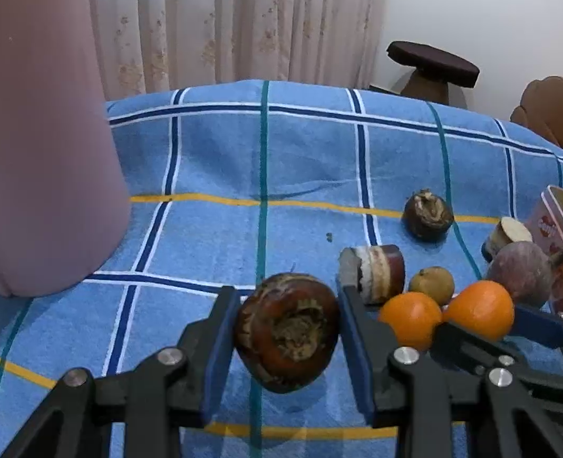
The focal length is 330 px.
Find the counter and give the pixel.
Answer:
(244, 149)

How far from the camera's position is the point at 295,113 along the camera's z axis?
0.247 m

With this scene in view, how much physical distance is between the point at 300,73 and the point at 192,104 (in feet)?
4.586

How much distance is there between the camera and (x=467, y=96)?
202.3cm

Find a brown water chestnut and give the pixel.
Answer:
(288, 331)

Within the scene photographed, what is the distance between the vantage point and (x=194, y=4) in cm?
81.3

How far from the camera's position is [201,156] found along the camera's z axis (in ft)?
0.820

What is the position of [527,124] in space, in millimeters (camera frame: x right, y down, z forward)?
(1450, -597, 1413)

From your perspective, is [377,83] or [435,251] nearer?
[435,251]

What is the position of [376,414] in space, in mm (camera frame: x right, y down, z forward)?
(22, 43, 63)

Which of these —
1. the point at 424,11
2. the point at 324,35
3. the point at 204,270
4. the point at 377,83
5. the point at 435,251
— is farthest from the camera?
the point at 377,83

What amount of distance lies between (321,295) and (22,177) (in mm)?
156

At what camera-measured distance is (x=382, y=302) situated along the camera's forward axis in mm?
170

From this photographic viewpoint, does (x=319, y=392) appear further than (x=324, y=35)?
No

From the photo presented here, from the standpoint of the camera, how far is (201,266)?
196 millimetres

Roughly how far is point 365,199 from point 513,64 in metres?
2.443

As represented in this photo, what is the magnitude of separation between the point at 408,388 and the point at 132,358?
0.138 meters

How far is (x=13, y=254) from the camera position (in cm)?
14.2

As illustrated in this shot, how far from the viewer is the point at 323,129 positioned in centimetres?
24.6
